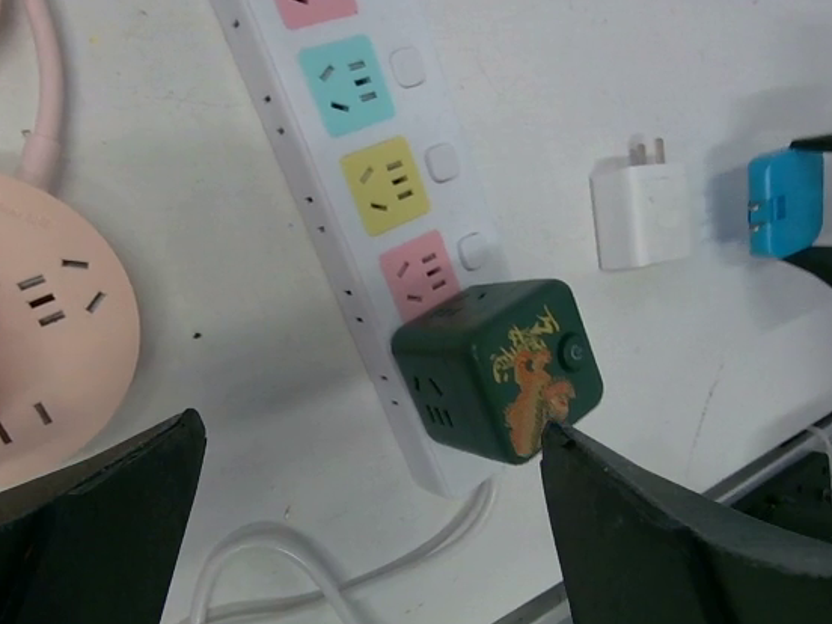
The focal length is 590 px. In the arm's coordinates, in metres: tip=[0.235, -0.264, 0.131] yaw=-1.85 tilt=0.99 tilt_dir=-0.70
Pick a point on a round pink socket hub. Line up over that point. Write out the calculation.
Round pink socket hub: pixel (5, 320)
Spot straight below the gripper: (236, 397)
Gap right in the picture ~ -0.082 m
Gap up in the picture ~ 0.029 m
Picture right, in the arm's axes = (cos(yaw), sin(yaw)) = (cos(-1.85), sin(-1.85)) = (-0.276, -0.961)
Picture up, in the arm's axes = (-sin(yaw), cos(yaw)) = (0.961, -0.276)
Move = gap right * picture right + gap up * picture up = -0.082 * (-0.276, -0.961) + 0.029 * (0.961, -0.276) = (0.051, 0.071) m
New position = tip + move = (0.235, -0.264) + (0.051, 0.071) = (0.286, -0.193) m
Distance to move = sqrt(0.051**2 + 0.071**2) = 0.087 m
Lined up already (within 0.02 m)? 0.087 >= 0.02, so no
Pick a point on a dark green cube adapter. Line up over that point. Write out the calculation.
Dark green cube adapter: pixel (502, 370)
Spot straight below the gripper: (236, 397)
Gap right in the picture ~ 0.069 m
Gap up in the picture ~ 0.014 m
Picture right, in the arm's axes = (cos(yaw), sin(yaw)) = (cos(-1.85), sin(-1.85)) = (-0.276, -0.961)
Picture up, in the arm's axes = (-sin(yaw), cos(yaw)) = (0.961, -0.276)
Move = gap right * picture right + gap up * picture up = 0.069 * (-0.276, -0.961) + 0.014 * (0.961, -0.276) = (-0.006, -0.070) m
New position = tip + move = (0.235, -0.264) + (-0.006, -0.070) = (0.229, -0.334) m
Distance to move = sqrt((-0.006)**2 + (-0.070)**2) = 0.070 m
Lined up already (within 0.02 m)? 0.070 >= 0.02, so no
